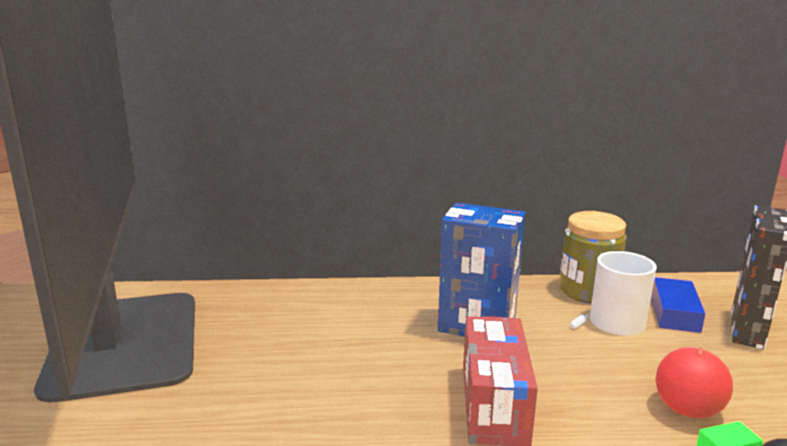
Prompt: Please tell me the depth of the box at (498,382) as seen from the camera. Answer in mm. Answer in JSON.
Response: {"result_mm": 632}

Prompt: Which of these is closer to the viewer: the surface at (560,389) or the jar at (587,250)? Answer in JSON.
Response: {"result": "surface at (560,389)"}

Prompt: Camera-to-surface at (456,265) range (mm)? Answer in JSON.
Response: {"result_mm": 813}

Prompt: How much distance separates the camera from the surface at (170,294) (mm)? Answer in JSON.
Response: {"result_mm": 926}

